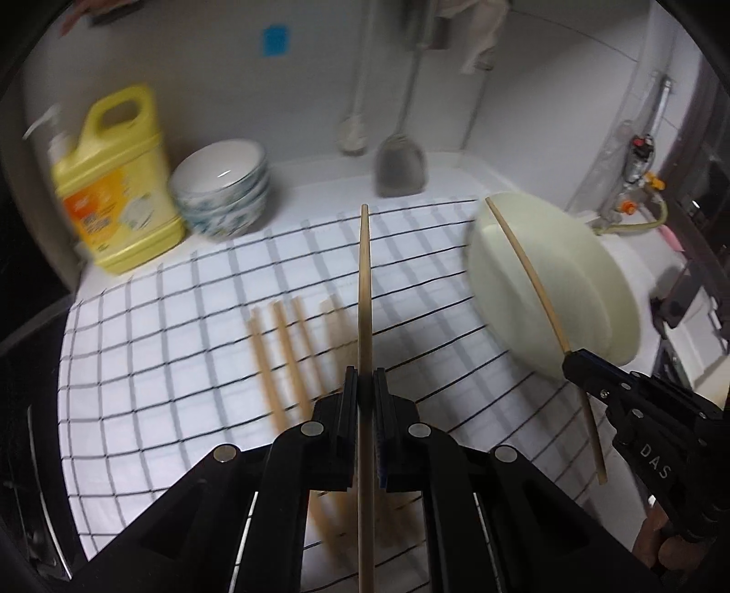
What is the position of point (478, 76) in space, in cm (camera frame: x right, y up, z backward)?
(22.1, 44.2, -37.3)

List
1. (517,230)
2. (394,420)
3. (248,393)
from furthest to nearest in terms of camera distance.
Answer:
(517,230), (248,393), (394,420)

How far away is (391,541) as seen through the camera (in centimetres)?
16.3

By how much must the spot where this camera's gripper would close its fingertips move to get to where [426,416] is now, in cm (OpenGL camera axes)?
(5.6, -6.5, -10.1)

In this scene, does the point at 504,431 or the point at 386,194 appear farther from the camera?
the point at 386,194

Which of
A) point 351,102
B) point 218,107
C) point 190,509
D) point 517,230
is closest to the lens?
point 190,509

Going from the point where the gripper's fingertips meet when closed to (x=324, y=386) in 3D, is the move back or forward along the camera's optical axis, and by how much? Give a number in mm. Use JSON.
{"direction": "forward", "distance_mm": 105}

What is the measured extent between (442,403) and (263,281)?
0.721 feet

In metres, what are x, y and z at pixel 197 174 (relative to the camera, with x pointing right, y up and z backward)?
(-0.197, 0.153, -0.260)

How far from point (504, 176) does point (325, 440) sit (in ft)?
1.871

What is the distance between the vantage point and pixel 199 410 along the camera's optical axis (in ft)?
0.663

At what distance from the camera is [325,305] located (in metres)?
0.285

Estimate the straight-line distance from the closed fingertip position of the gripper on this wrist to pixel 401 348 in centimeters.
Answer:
14.3

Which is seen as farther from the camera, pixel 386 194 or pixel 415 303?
pixel 386 194

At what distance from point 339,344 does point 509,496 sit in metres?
0.223

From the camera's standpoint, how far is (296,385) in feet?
0.757

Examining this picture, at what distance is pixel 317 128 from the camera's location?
35.3 cm

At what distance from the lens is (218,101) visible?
246mm

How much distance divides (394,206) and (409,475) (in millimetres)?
359

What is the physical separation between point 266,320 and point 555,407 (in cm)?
32.7

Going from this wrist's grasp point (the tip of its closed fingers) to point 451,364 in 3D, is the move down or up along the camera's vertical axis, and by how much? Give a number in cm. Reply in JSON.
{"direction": "down", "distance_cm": 2.4}

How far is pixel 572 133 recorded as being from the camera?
0.983ft

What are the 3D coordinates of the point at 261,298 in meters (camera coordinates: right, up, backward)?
(-0.108, 0.007, -0.277)

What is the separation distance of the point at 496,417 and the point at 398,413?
207 millimetres

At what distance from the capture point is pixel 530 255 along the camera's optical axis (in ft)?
1.177

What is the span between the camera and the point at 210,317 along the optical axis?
0.254 metres
